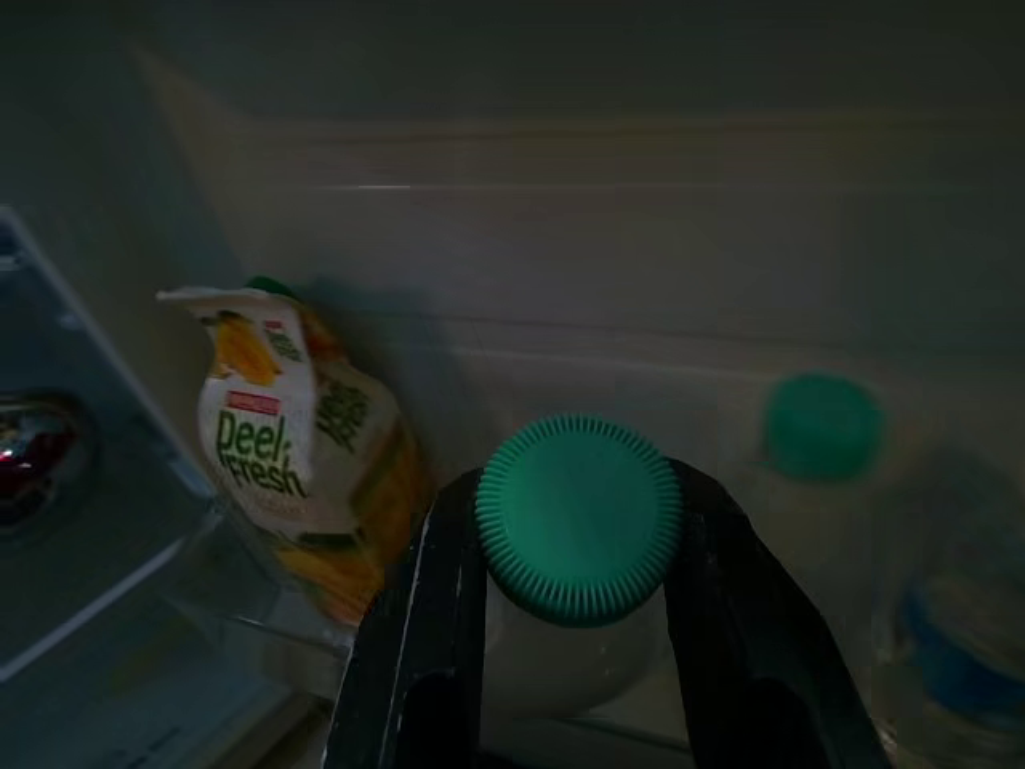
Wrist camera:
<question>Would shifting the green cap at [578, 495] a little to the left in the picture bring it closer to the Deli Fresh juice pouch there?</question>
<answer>Yes.</answer>
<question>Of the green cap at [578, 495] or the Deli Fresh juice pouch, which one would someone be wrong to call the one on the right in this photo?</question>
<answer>The Deli Fresh juice pouch.</answer>
